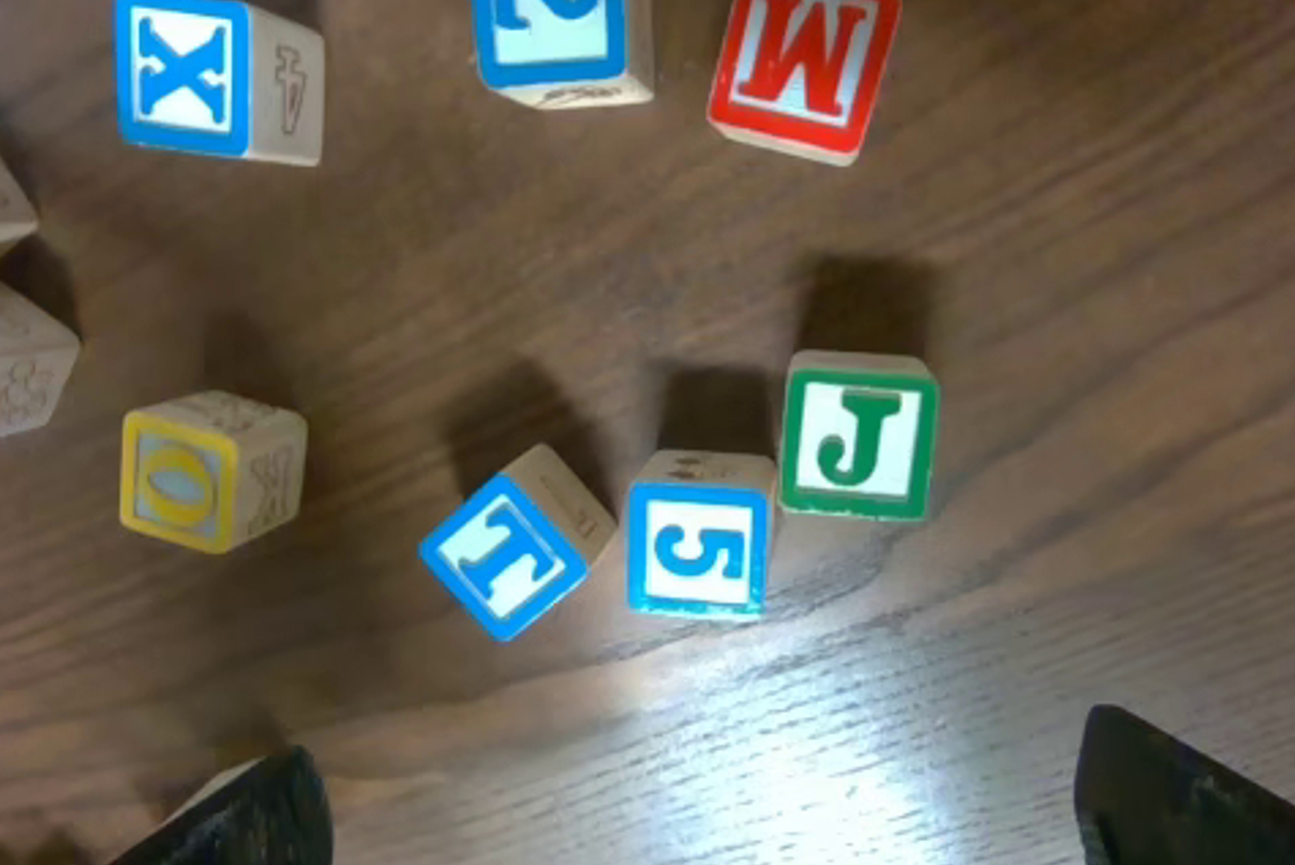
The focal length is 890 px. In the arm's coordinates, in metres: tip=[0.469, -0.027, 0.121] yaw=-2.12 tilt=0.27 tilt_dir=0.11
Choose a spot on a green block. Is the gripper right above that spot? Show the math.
Green block: pixel (862, 397)
Spot straight below the gripper: (754, 548)
Gap right in the picture ≈ 0.021 m
Gap up in the picture ≈ 0.033 m
Picture right, in the arm's axes = (cos(yaw), sin(yaw)) = (cos(-2.12), sin(-2.12)) = (-0.522, -0.853)
Picture up, in the arm's axes = (-sin(yaw), cos(yaw)) = (0.853, -0.522)
Move = gap right · picture right + gap up · picture up = 0.021 · (-0.522, -0.853) + 0.033 · (0.853, -0.522) = (0.017, -0.035) m
New position = tip + move = (0.469, -0.027) + (0.017, -0.035) = (0.486, -0.062) m
Distance to move = √(0.017² + (-0.035)²) = 0.039 m
Lined up (within 0.02 m)? 0.039 ≥ 0.02, so no
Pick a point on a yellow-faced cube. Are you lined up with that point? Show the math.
Yellow-faced cube: pixel (214, 446)
Spot straight below the gripper: (754, 548)
Gap right in the picture ≈ -0.125 m
Gap up in the picture ≈ 0.017 m
Picture right, in the arm's axes = (cos(yaw), sin(yaw)) = (cos(-2.12), sin(-2.12)) = (-0.522, -0.853)
Picture up, in the arm's axes = (-sin(yaw), cos(yaw)) = (0.853, -0.522)
Move = gap right · picture right + gap up · picture up = -0.125 · (-0.522, -0.853) + 0.017 · (0.853, -0.522) = (0.080, 0.098) m
New position = tip + move = (0.469, -0.027) + (0.080, 0.098) = (0.549, 0.071) m
Distance to move = √(0.080² + 0.098²) = 0.127 m
Lined up (within 0.02 m)? 0.127 ≥ 0.02, so no
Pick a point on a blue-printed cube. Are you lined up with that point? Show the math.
Blue-printed cube: pixel (222, 64)
Spot straight below the gripper: (754, 548)
Gap right in the picture ≈ -0.111 m
Gap up in the picture ≈ 0.099 m
Picture right, in the arm's axes = (cos(yaw), sin(yaw)) = (cos(-2.12), sin(-2.12)) = (-0.522, -0.853)
Picture up, in the arm's axes = (-sin(yaw), cos(yaw)) = (0.853, -0.522)
Move = gap right · picture right + gap up · picture up = -0.111 · (-0.522, -0.853) + 0.099 · (0.853, -0.522) = (0.142, 0.043) m
New position = tip + move = (0.469, -0.027) + (0.142, 0.043) = (0.611, 0.016) m
Distance to move = √(0.142² + 0.043²) = 0.148 m
Lined up (within 0.02 m)? 0.148 ≥ 0.02, so no
